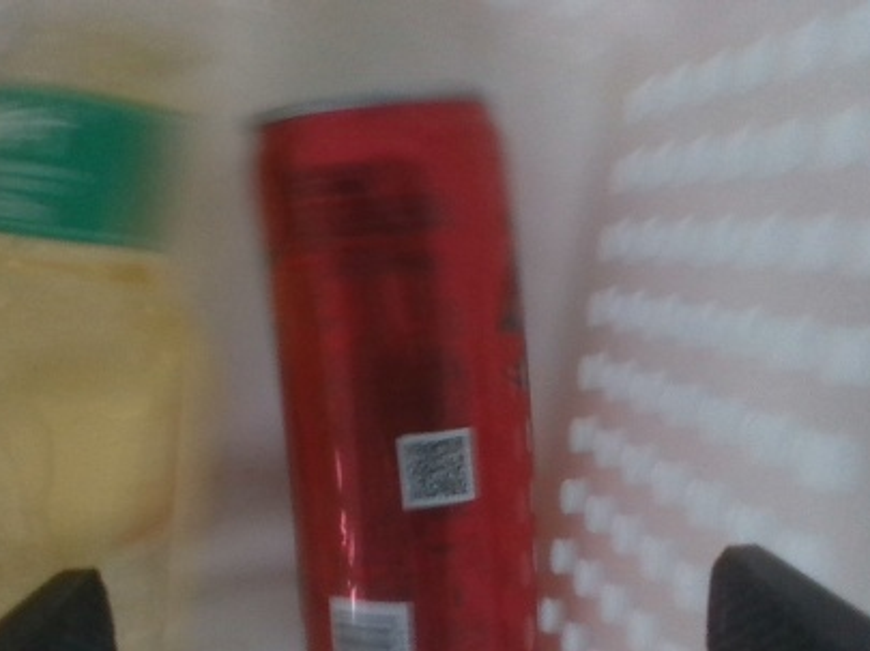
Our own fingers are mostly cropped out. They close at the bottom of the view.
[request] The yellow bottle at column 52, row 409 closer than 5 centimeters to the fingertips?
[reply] No.
